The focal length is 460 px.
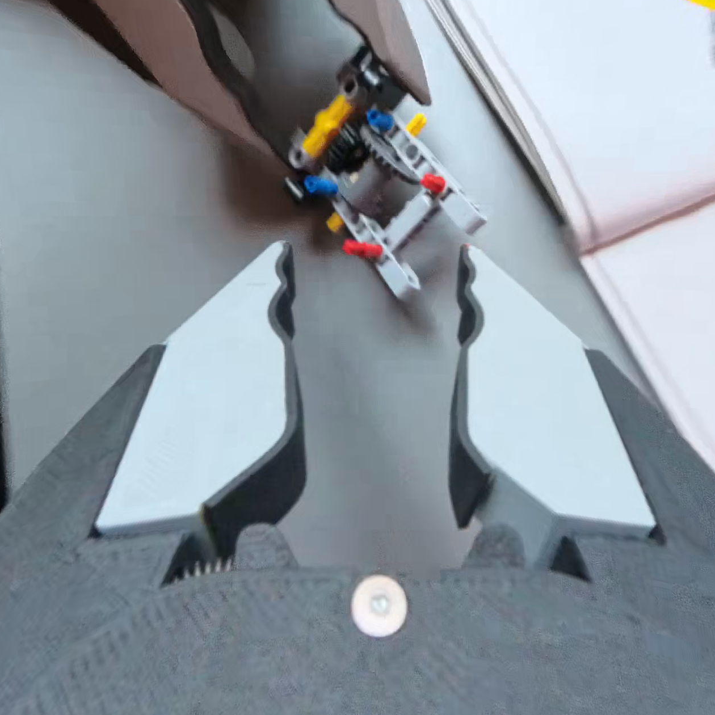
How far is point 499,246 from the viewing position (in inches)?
6.60

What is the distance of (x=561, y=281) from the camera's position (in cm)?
16.2

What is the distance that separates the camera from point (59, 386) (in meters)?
0.226

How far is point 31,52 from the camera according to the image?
0.235 metres

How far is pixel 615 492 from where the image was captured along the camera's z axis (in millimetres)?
68

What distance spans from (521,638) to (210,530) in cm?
4.1

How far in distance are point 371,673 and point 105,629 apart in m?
0.028

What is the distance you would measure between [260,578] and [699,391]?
0.152m

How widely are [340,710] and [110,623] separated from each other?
26mm

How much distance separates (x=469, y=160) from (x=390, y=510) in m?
0.138

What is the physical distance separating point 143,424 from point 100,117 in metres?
0.218

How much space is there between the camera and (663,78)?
0.457 feet

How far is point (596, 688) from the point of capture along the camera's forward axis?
0.158 ft

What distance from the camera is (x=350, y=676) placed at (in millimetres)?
50

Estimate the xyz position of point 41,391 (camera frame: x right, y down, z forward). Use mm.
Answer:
(-150, 13, 229)

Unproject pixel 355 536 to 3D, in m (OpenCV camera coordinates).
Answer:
(0.000, 0.064, 0.183)

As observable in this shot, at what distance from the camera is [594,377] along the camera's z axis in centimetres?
8.5

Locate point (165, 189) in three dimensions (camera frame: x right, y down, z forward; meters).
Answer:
(-0.091, -0.081, 0.211)
